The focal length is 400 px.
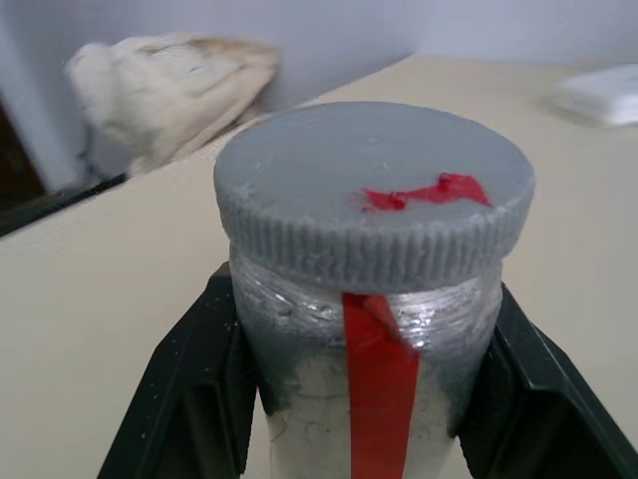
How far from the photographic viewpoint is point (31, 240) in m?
0.244

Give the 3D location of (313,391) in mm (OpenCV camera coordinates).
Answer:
(-1, 24, 61)

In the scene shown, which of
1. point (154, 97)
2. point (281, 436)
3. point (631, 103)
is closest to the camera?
point (281, 436)

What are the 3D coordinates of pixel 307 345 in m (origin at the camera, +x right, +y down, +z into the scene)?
(-0.001, 0.015, 0.057)

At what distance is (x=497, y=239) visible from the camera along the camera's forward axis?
0.053 metres

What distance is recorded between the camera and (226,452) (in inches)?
2.55

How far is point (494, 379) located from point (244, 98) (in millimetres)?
888

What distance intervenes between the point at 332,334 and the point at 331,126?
0.037 m

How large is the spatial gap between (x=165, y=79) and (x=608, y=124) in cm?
76.9

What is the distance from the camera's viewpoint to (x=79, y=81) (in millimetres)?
935

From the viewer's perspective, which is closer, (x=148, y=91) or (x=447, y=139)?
(x=447, y=139)

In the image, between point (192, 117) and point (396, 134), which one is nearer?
point (396, 134)

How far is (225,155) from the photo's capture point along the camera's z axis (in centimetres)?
6.3

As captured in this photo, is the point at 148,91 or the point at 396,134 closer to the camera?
the point at 396,134

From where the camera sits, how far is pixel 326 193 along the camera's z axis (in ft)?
0.180

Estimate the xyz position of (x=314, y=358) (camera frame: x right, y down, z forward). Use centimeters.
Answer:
(0.0, 1.7, 5.8)

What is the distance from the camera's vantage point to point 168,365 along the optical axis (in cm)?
6.0

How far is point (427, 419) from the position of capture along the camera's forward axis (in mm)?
62

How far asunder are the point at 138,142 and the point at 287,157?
0.950 meters

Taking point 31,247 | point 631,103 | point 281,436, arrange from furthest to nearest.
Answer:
1. point 631,103
2. point 31,247
3. point 281,436

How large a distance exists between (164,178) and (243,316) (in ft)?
0.903

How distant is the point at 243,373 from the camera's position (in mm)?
68
